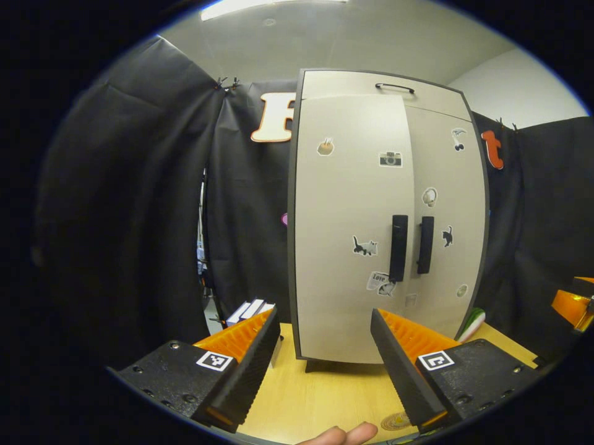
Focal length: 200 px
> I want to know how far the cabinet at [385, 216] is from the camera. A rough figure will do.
Looks like 37 cm.
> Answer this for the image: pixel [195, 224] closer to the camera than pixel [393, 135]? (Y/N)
N
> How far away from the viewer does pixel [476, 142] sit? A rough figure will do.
About 32 cm.
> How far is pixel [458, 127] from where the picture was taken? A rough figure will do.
Its depth is about 33 cm.
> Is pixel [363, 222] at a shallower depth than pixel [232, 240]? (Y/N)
Y
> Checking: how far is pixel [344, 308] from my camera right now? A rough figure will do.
The camera is 41 cm from pixel [344, 308].
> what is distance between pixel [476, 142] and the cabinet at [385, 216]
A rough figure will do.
~37 cm
